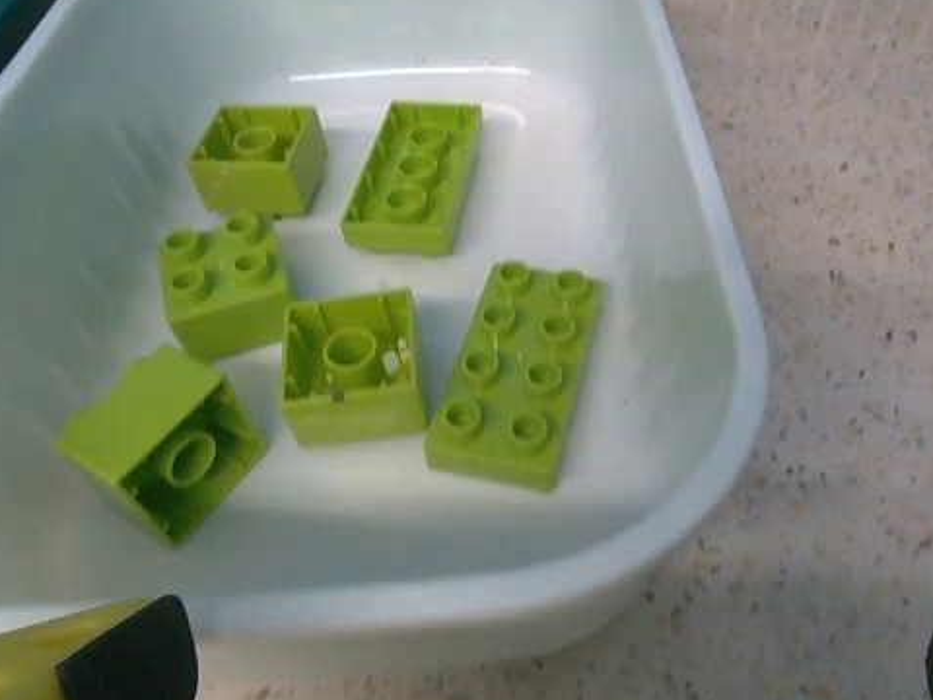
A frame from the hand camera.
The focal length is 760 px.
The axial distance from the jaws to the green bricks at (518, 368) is 104 mm.
